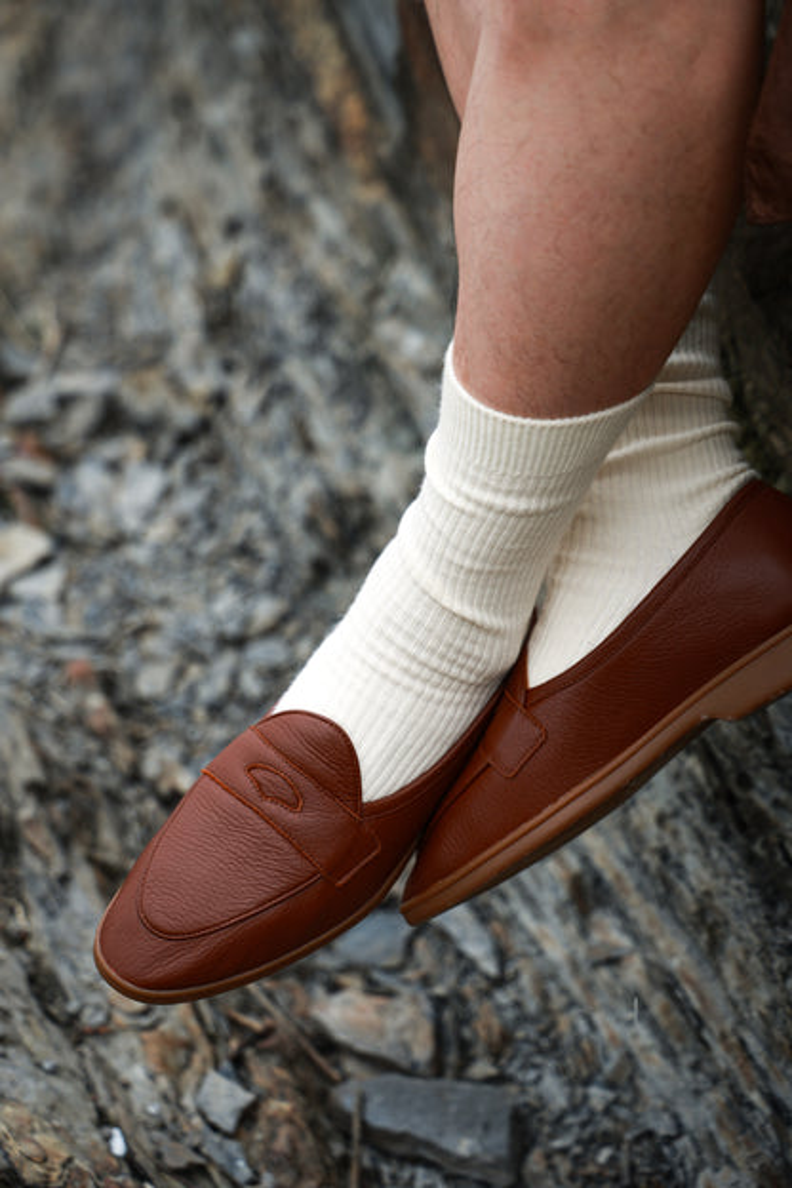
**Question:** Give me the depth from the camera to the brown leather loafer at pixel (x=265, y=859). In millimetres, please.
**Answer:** Seen from the camera, the brown leather loafer at pixel (x=265, y=859) lies at a depth of 765 mm.

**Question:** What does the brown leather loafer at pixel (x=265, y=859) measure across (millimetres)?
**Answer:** The breadth of the brown leather loafer at pixel (x=265, y=859) is about 102 mm.

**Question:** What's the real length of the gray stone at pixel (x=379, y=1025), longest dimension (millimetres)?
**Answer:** The longest visible dimension of the gray stone at pixel (x=379, y=1025) is 73 mm.

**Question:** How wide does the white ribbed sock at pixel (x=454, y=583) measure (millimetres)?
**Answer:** The white ribbed sock at pixel (x=454, y=583) has a width of 80 mm.

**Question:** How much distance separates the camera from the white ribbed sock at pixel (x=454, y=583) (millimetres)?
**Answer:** The white ribbed sock at pixel (x=454, y=583) lies at roughly 766 mm from the camera.

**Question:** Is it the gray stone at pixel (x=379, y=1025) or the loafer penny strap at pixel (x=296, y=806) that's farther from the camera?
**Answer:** Comparing how far the gray stone at pixel (x=379, y=1025) and the loafer penny strap at pixel (x=296, y=806) are from the camera, the farther is the gray stone.

